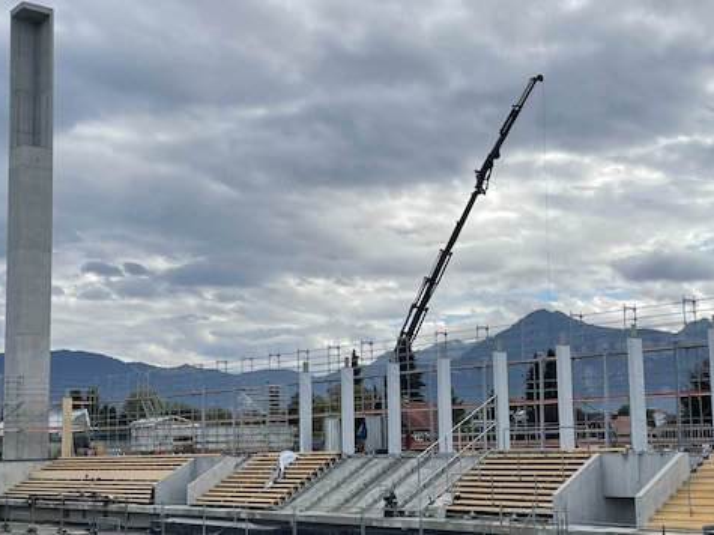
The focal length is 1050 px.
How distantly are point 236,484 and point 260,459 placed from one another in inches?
84.5

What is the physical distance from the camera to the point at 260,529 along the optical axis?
28898 mm

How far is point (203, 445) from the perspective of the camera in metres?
48.7

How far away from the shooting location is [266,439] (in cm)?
4726

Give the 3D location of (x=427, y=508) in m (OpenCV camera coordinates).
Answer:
(2.06, 7.03, 30.58)

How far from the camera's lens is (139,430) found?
186 ft

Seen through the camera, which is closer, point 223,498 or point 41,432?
point 223,498

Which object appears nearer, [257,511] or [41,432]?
[257,511]

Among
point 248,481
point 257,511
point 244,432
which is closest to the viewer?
point 257,511

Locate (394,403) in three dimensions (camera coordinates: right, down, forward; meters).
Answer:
(1.38, 5.01, 38.63)

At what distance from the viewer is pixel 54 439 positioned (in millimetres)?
55483

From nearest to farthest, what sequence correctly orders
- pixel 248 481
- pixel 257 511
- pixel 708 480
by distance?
pixel 708 480 < pixel 257 511 < pixel 248 481

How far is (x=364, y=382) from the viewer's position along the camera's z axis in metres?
48.4

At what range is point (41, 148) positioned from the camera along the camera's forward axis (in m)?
55.1

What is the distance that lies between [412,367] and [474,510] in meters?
31.5

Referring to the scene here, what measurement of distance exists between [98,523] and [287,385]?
11836 millimetres

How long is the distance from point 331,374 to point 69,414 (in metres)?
13.9

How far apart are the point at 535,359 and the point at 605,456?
283 inches

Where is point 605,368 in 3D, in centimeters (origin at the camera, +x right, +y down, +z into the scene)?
(805, 330, 3394)

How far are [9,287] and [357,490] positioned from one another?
26413 mm

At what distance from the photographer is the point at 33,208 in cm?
5400

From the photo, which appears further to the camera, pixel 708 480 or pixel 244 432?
pixel 244 432

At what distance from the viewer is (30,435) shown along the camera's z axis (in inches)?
2095
